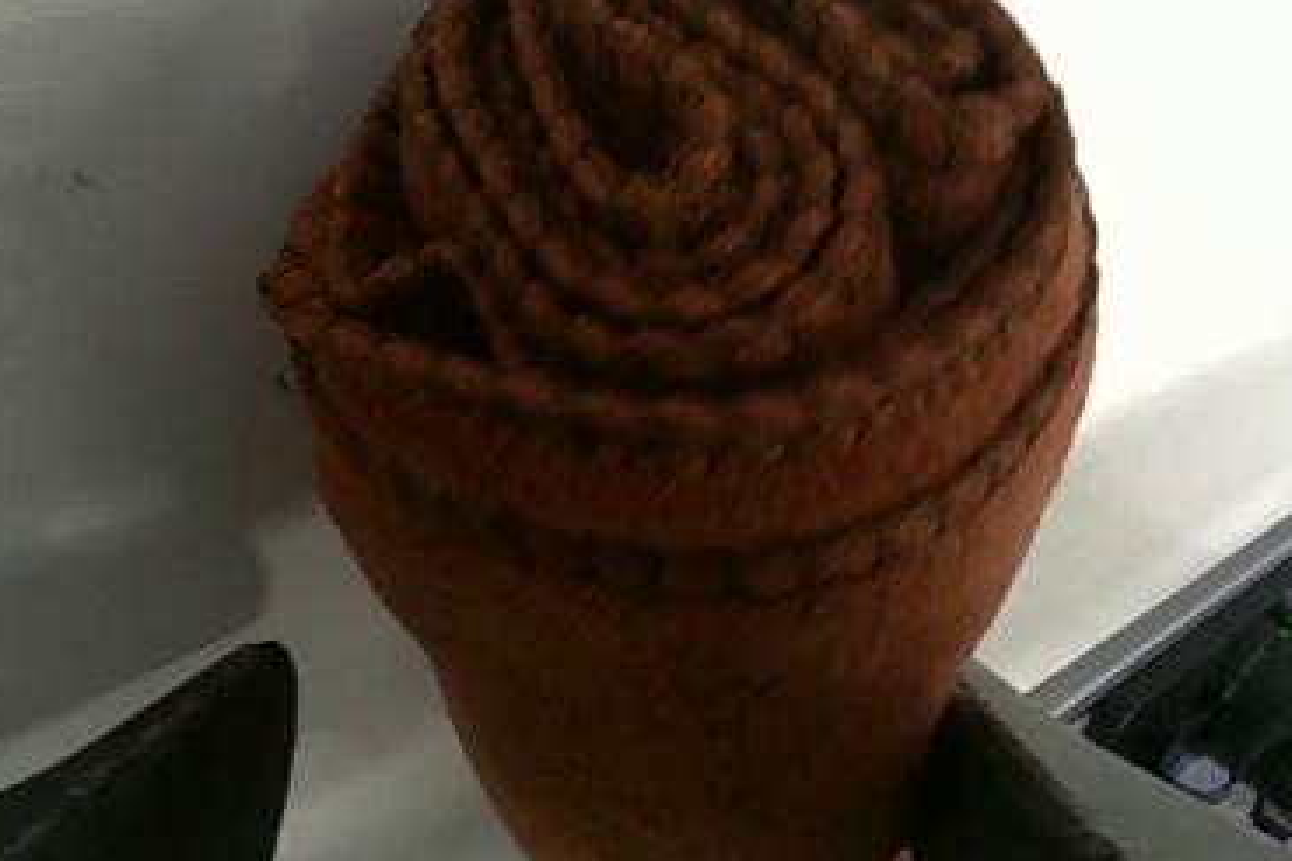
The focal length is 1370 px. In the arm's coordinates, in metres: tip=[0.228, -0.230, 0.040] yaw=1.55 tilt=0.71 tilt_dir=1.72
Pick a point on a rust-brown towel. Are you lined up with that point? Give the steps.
Rust-brown towel: pixel (684, 292)
Going straight down, the gripper lands at: (431, 492)
Gap right in the image: about -0.007 m, ignoring height (the point only appears right of the landing spot because of the viewpoint)
Gap up in the image: about 0.065 m
Image right, in the arm's axes = (cos(yaw), sin(yaw)) = (cos(1.55), sin(1.55)) = (0.021, 1.000)
Image up, in the arm's axes = (-sin(yaw), cos(yaw)) = (-1.000, 0.021)
Move = gap right * image right + gap up * image up = -0.007 * (0.021, 1.000) + 0.065 * (-1.000, 0.021) = (-0.065, -0.006) m
Target = tip + move = (0.228, -0.230) + (-0.065, -0.006) = (0.163, -0.236) m
Length of the move = sqrt((-0.065)^2 + (-0.006)^2) = 0.065 m
Lined up (within 0.02 m)? 0.065 >= 0.02, so no
